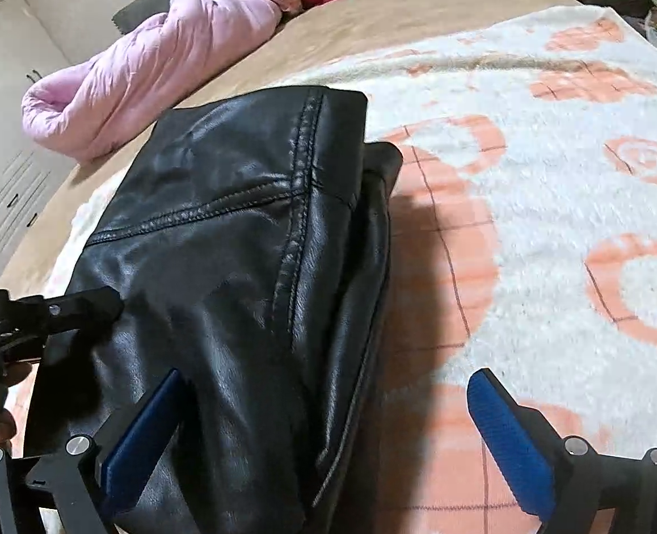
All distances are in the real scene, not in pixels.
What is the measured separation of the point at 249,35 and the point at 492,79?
0.940 meters

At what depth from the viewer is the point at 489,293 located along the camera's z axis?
6.72 inches

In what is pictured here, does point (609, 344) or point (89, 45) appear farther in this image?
point (89, 45)

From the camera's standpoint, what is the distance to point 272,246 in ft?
0.452

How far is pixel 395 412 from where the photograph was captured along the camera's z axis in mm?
152

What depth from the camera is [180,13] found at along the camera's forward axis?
757 mm

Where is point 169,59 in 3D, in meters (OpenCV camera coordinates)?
(-0.454, -0.597, 0.797)

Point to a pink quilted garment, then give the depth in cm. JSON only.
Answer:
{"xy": [143, 68], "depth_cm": 77.2}

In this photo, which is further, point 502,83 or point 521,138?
point 502,83

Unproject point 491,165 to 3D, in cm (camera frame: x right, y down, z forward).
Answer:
(11.8, -7.4, 22.8)

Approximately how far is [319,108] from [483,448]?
18.1cm

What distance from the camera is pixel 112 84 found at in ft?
2.505

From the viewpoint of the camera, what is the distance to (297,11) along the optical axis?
1.142 m

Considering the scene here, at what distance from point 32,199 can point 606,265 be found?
268.8cm

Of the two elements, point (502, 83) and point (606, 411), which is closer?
point (606, 411)

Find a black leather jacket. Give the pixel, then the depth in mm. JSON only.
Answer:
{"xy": [239, 267], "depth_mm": 135}

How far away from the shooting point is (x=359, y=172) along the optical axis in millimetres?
161

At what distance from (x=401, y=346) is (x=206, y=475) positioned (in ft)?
0.376

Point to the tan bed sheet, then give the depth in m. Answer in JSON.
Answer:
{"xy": [421, 11], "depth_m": 0.597}

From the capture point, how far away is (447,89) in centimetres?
32.3
